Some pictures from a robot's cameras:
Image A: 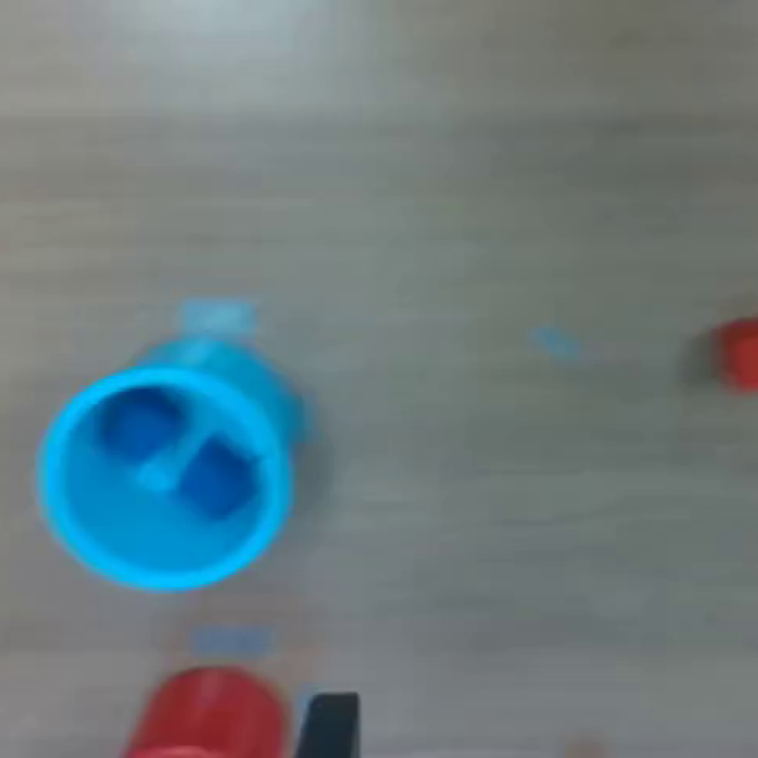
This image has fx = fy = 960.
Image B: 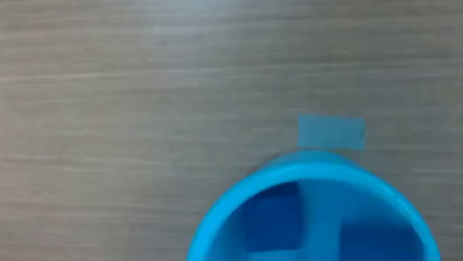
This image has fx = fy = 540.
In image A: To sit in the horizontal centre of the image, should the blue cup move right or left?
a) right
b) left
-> a
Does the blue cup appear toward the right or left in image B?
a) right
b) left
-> a
